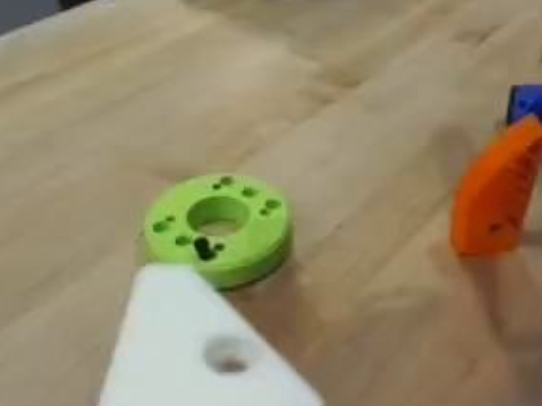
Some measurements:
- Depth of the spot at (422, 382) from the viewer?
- 0.344 meters.
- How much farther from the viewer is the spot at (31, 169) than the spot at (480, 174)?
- 0.117 meters.
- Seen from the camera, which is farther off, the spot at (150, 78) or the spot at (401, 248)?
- The spot at (150, 78).
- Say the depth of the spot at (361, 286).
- 0.398 meters.
